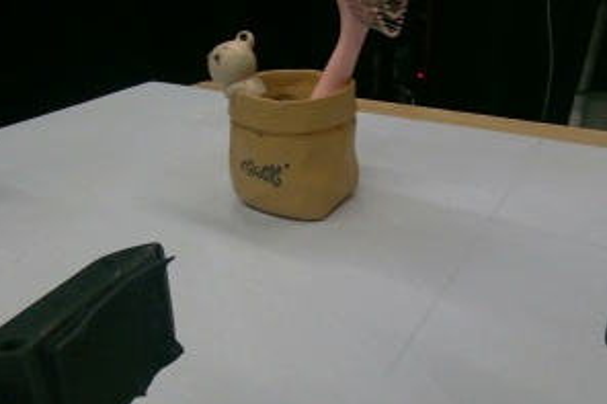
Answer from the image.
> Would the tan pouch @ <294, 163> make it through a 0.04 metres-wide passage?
Nope.
